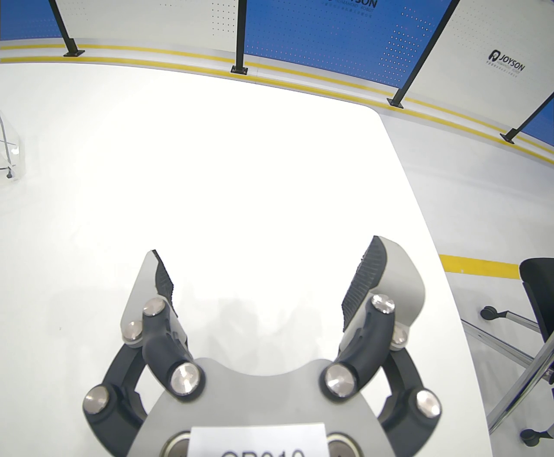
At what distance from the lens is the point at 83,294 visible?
172 millimetres

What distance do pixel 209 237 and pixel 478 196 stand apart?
1741 mm

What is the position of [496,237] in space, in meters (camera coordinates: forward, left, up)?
(1.085, -1.275, -0.107)

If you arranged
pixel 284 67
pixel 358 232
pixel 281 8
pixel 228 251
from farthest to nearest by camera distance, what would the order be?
pixel 284 67, pixel 281 8, pixel 358 232, pixel 228 251

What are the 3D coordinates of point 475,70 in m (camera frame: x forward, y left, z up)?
(1.656, -1.821, 1.312)

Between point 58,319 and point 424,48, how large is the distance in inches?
78.55

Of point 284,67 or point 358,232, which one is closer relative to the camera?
point 358,232

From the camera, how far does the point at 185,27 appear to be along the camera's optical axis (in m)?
1.253

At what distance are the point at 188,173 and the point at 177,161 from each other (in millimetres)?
28

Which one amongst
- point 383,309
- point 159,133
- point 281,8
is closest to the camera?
point 383,309

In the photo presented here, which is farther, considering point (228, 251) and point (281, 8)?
point (281, 8)

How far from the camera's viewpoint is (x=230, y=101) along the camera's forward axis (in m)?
0.364

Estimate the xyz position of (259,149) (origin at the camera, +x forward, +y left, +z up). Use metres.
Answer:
(0.302, 0.017, 0.099)

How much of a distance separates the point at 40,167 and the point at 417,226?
0.476 m

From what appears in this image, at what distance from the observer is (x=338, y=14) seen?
1.163 m

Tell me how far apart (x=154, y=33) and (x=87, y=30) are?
470 millimetres

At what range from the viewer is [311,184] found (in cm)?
27.7

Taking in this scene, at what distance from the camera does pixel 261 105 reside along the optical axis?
0.370 metres

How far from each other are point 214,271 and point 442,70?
256.9 centimetres

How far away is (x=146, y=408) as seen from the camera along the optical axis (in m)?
0.134

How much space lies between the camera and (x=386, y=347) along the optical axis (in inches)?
2.61

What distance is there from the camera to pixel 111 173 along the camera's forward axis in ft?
0.815

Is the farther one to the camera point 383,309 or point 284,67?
point 284,67
